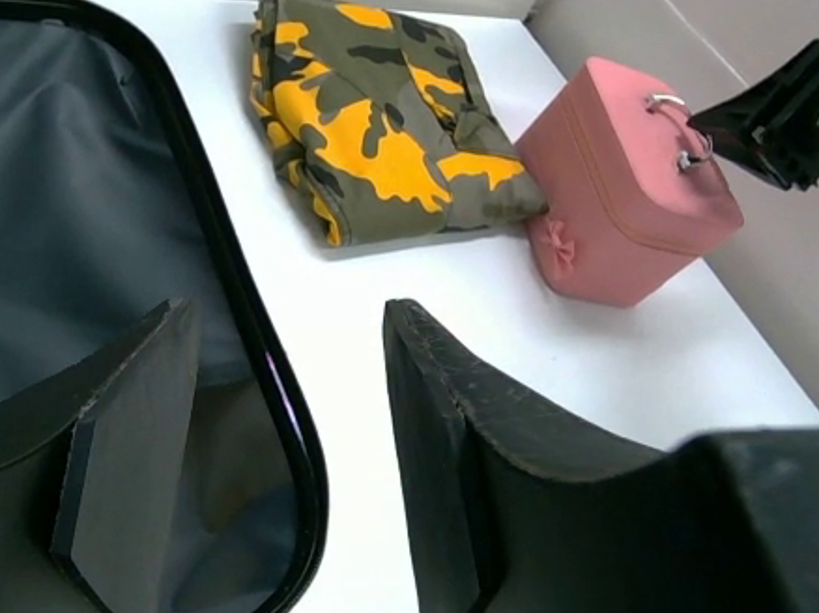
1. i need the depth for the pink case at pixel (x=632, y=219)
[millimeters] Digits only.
607
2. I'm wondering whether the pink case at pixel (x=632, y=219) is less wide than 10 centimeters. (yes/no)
No.
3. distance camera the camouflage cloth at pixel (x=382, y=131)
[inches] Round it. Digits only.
26
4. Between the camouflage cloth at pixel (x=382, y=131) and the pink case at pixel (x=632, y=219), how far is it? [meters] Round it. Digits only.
0.22
